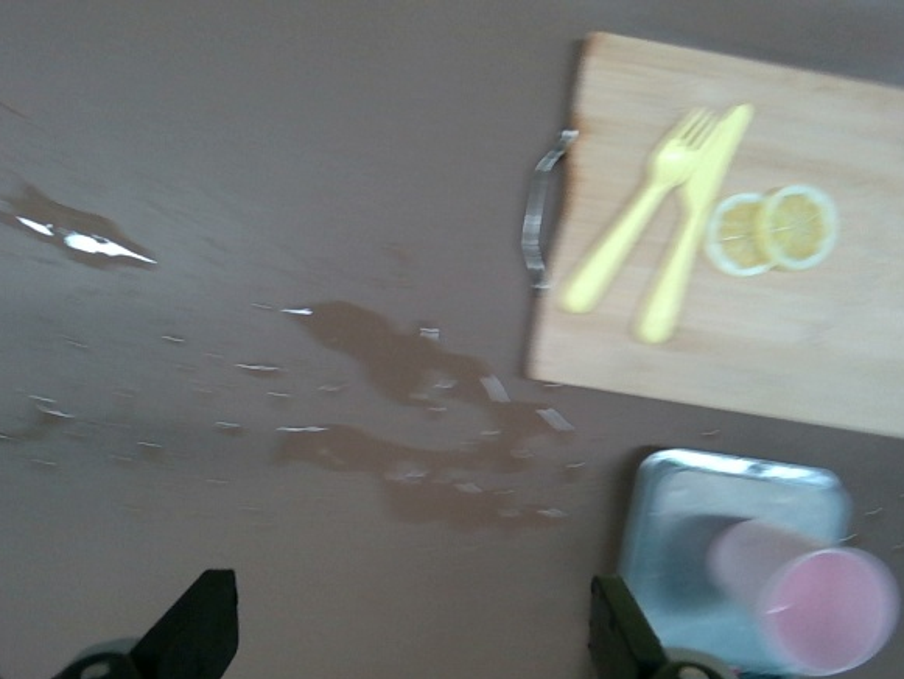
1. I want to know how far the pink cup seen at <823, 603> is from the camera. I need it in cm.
About 34.3 cm
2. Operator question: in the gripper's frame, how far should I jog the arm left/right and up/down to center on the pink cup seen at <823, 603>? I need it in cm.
22.3 cm to the right, then 8.1 cm down
